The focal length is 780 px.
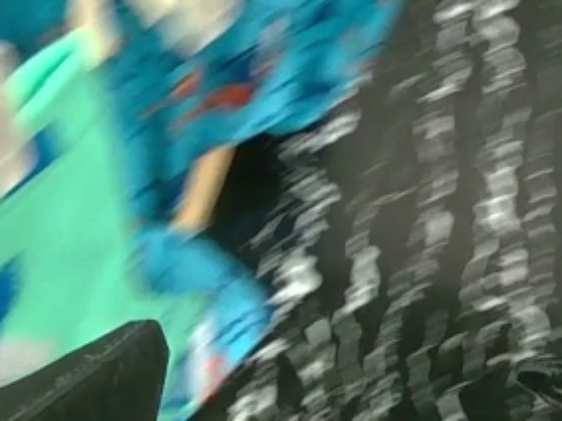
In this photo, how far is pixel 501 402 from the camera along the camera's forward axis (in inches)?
23.10

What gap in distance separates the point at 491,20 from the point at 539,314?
30.9cm

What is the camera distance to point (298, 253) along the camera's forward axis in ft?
2.08

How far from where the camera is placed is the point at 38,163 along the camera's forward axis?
24.2 centimetres

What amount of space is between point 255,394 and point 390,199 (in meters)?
0.20

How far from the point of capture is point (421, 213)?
657 millimetres

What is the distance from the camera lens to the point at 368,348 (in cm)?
60.0

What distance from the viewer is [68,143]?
24.8 centimetres

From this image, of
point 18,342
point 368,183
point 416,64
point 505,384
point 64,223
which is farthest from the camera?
point 416,64

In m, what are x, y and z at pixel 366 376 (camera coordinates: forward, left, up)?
(0.590, -0.066, -0.128)

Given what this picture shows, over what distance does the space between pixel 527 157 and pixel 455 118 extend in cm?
7.5

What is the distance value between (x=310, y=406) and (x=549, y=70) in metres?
0.41

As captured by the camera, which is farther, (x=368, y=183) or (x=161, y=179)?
(x=368, y=183)

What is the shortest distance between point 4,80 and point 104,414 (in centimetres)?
11.9

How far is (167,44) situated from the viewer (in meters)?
0.41

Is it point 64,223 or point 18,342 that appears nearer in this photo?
point 64,223

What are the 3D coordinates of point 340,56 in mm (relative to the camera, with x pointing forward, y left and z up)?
(542, -42, 107)

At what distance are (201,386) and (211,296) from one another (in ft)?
0.20

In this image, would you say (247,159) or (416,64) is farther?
(416,64)

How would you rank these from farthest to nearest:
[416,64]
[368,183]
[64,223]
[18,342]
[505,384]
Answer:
1. [416,64]
2. [368,183]
3. [505,384]
4. [18,342]
5. [64,223]

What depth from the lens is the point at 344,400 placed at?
1.907 ft

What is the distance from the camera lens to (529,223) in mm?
661

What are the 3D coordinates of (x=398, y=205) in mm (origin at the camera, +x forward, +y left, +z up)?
(660, -101, 4)
